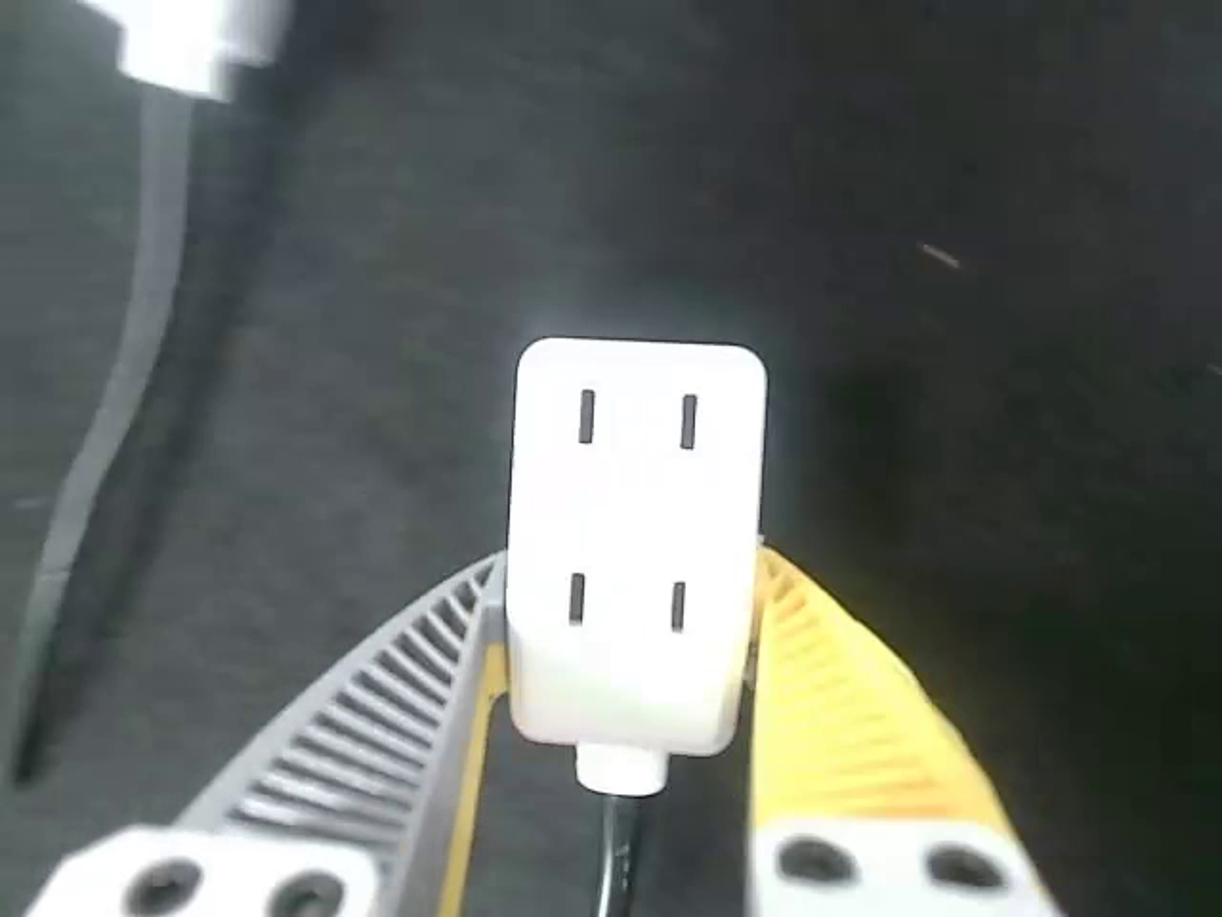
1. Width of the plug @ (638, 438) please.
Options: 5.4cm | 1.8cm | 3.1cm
3.1cm
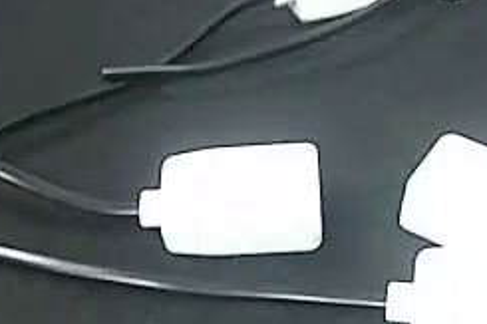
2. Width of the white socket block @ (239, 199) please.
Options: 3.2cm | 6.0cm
3.2cm
